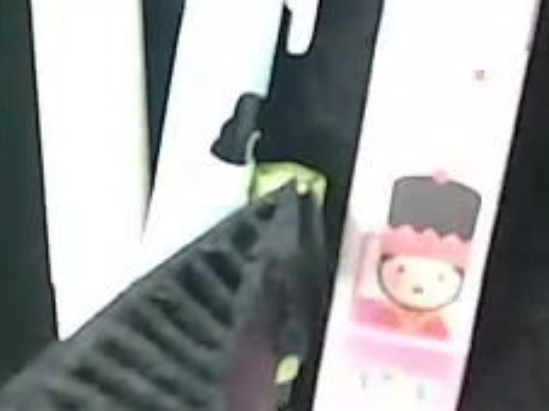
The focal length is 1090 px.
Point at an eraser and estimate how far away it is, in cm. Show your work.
Location: (458, 18)
Opposite edges: (347, 210), (489, 238)
Apparent size = sqrt((489 - 347)**2 + (238 - 210)**2) = 145 px
Real size ~ 1.6 cm
Depth = focal length * real size / apparent size = 1090 * 1.6 / 145 = 12.0 cm
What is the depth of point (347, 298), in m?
0.123
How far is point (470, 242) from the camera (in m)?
0.120
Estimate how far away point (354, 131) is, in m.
0.135
